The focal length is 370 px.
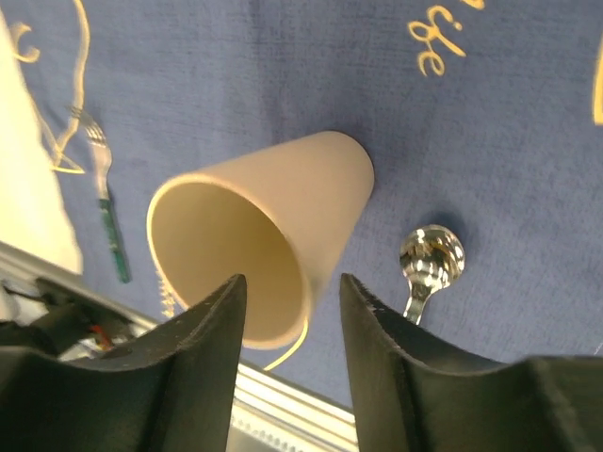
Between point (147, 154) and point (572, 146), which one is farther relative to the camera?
point (147, 154)

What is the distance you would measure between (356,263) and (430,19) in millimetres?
166

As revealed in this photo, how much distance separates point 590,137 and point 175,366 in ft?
0.714

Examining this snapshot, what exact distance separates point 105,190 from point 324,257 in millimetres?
319

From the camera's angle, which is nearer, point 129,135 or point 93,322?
point 129,135

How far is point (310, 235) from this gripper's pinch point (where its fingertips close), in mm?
19

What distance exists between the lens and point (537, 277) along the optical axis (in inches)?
8.85

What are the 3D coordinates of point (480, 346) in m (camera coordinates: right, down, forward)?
(0.130, 0.085, 0.268)

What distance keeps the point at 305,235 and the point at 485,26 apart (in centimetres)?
14.2

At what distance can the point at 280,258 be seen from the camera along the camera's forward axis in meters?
0.221

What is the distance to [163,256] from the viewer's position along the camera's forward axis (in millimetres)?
182

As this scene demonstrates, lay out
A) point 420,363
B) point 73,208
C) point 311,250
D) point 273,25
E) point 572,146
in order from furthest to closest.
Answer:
point 73,208
point 273,25
point 572,146
point 311,250
point 420,363

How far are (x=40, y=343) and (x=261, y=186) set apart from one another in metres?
0.491

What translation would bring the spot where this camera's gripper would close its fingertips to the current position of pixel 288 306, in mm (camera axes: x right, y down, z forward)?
(-3, 19, 36)

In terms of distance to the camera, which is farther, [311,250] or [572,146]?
[572,146]

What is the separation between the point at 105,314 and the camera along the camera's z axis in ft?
1.653

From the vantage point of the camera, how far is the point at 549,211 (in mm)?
207

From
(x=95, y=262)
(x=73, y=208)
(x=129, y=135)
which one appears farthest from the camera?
(x=95, y=262)

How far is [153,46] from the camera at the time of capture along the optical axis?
0.911 feet

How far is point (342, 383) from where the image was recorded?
0.357 metres

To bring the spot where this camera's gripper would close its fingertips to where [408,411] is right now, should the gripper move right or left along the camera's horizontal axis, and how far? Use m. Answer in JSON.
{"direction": "right", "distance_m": 0.021}

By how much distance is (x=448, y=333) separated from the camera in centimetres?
27.4

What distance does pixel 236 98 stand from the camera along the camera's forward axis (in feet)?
0.868

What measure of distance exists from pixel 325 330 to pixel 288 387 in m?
0.111

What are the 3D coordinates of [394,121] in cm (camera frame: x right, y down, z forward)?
(5.6, -6.5, 22.2)

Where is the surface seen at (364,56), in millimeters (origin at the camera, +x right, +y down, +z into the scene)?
(36, -100, 213)

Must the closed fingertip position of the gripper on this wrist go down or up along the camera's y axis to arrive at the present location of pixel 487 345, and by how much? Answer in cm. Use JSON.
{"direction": "down", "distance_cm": 6.4}
